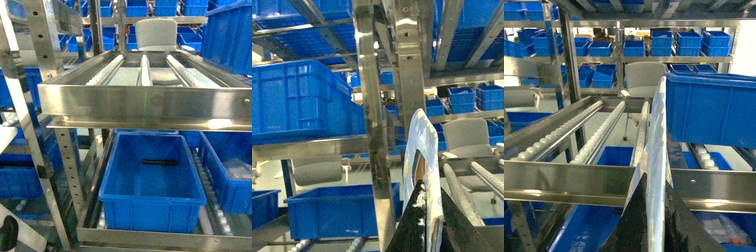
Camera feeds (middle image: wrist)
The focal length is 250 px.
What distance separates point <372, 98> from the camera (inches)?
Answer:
21.2 in
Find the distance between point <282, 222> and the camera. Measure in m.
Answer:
1.289 m
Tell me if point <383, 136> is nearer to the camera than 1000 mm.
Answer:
Yes
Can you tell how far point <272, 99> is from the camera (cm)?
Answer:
59.9 cm
